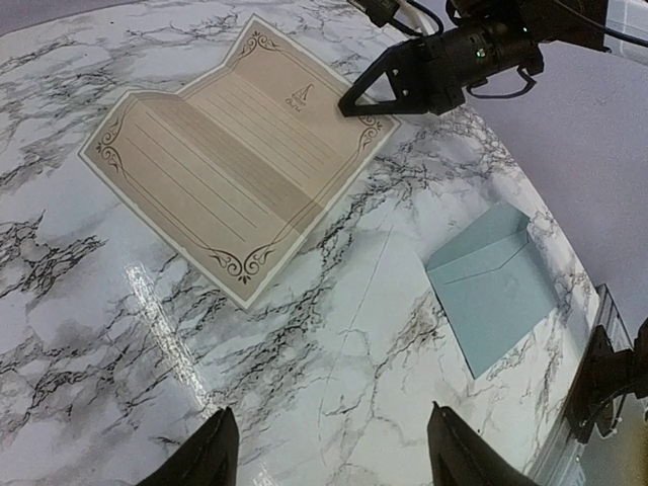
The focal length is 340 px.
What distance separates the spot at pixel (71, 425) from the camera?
roughly 14.6cm
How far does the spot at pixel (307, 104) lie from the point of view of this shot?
roughly 31.6cm
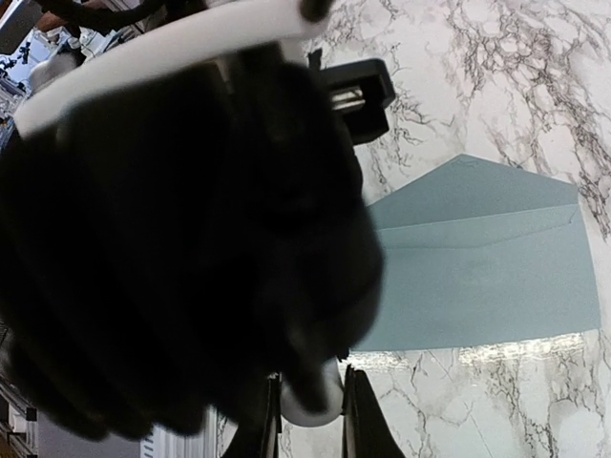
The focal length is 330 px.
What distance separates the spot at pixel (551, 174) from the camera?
roughly 24.1cm
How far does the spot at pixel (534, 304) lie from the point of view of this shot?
roughly 21.4cm
